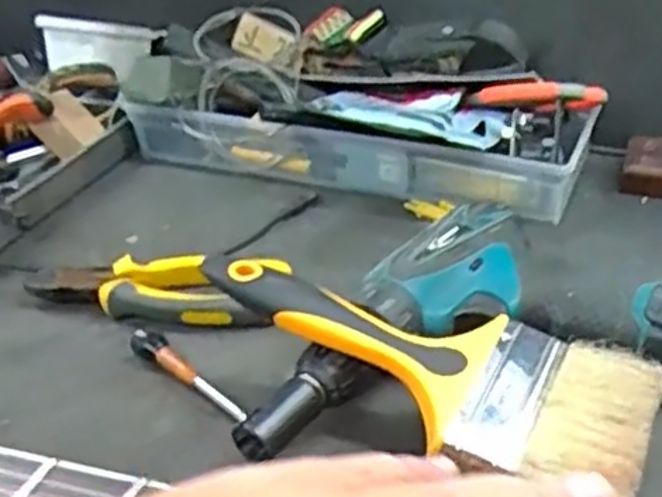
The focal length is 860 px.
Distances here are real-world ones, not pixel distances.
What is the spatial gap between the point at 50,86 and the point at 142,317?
0.831 feet

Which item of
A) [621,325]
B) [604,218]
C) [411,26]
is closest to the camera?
[621,325]

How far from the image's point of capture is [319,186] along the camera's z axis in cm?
65.3

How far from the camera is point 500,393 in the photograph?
0.39 meters

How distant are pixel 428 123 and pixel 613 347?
0.715ft

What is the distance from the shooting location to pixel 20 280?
1.847 feet

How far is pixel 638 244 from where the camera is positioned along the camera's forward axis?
21.04 inches

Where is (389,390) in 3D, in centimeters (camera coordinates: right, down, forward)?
(2.9, 7.0, 42.0)

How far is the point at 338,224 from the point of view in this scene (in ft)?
2.00

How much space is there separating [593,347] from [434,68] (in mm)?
287

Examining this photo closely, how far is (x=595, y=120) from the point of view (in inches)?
24.62

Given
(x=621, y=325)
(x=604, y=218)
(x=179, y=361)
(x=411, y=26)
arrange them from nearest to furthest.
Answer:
1. (x=621, y=325)
2. (x=179, y=361)
3. (x=604, y=218)
4. (x=411, y=26)

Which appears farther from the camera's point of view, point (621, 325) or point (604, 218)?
point (604, 218)

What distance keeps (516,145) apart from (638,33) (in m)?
0.12

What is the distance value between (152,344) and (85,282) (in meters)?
0.08

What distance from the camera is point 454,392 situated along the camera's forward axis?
0.39 meters

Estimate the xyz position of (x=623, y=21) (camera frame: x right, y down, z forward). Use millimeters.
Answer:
(207, -160, 607)

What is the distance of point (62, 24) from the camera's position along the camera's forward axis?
2.441ft

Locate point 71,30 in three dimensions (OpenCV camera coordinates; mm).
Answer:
(-198, -167, 746)

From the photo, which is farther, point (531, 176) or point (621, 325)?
point (531, 176)

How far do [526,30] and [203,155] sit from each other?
10.01 inches

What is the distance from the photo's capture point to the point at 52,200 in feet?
2.16

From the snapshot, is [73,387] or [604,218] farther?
[604,218]
